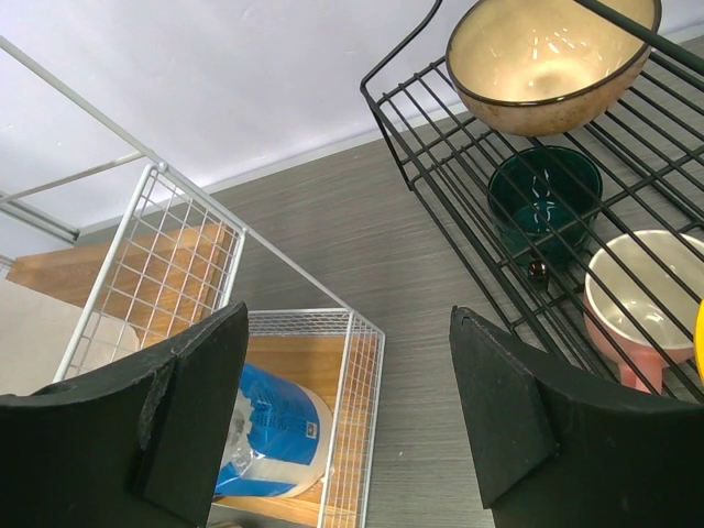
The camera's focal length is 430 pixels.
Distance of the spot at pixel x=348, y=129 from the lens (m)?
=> Approximately 0.651 metres
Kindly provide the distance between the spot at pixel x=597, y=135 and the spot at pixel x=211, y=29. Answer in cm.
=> Approximately 46.0 centimetres
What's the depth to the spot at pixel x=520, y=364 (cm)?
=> Approximately 9.1 centimetres
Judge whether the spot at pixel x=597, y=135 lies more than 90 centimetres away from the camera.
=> No
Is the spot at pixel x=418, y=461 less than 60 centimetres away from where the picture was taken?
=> Yes
